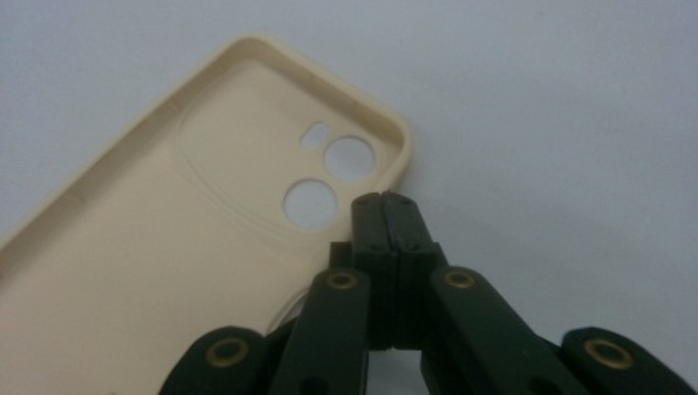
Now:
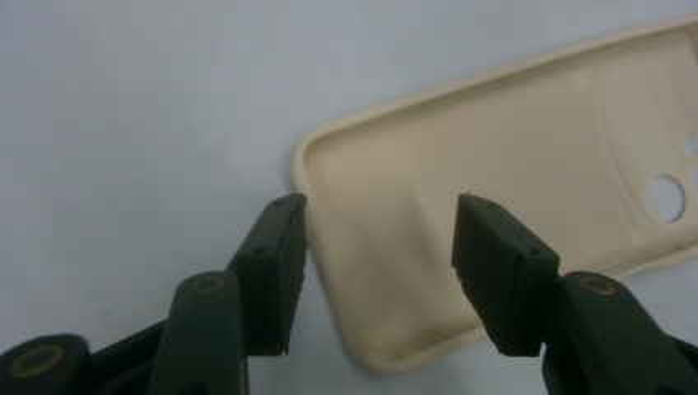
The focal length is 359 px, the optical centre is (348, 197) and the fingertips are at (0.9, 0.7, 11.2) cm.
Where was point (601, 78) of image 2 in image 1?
[182, 143]
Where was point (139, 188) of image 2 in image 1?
out of view
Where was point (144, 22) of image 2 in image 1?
out of view
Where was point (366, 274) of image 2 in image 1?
out of view
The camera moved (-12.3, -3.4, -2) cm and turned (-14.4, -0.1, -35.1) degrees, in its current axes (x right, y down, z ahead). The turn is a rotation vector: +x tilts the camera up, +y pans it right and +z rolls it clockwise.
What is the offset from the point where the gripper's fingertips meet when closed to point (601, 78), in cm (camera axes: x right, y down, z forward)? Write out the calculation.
Same point in image 1: (182, 143)
Lens distortion: small
With the camera's turn undone = (182, 143) rotated by (14.4, 0.1, 35.1) degrees = (261, -48)
Shift in x = 261 - 601 = -340 px
Pixels from centre = 261 - 348 = -87 px
Depth = (focal length * move right - pixels from centre * move ahead) / shift = (359 * (-12.3) - (-87) * (-2)) / (-340) = (-4415.7 - 174) / (-340) = -4589.7 / (-340) = 13.5 cm
Right of the camera = (x - centre x) * depth / focal length = (601 - 348) * 13.5 / 359 = 9.5 cm
Down from the camera = (y - centre y) * depth / focal length = (78 - 197) * 13.5 / 359 = -4.5 cm
From the fingertips = (right, down, depth) - fingertips = (9.5, -4.5, 13.5) - (0.9, 0.7, 11.2) = (8.6, -5.2, 2.3) cm
Between the fingers? no
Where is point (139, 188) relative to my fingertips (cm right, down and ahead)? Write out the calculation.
Same point in image 1: out of view, so can't triangulate
Estimated depth ~ 11.9 cm
Right of the camera = (x - centre x) * depth / focal length = (139 - 348) * 11.9 / 359 = -6.9 cm
Down from the camera = (y - centre y) * depth / focal length = (188 - 197) * 11.9 / 359 = -0.3 cm
From the fingertips = (right, down, depth) - fingertips = (-6.9, -0.3, 11.9) - (0.9, 0.7, 11.2) = (-7.8, -1.0, 0.7) cm
Between the fingers? no
